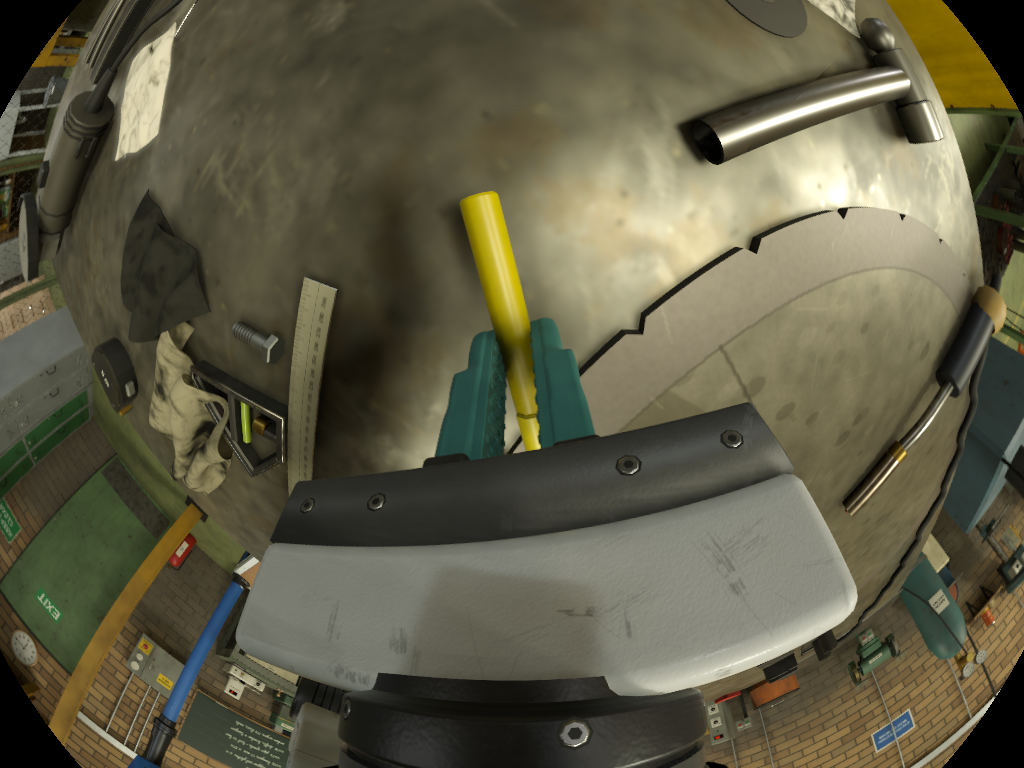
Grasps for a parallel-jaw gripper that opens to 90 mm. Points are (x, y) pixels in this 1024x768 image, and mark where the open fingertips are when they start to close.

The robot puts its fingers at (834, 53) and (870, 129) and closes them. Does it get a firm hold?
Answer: Yes

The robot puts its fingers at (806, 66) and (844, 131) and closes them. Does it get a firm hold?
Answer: Yes

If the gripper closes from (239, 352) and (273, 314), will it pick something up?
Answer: No

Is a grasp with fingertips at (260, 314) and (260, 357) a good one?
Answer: Yes

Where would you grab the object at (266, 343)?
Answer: [[265, 364], [269, 311]]

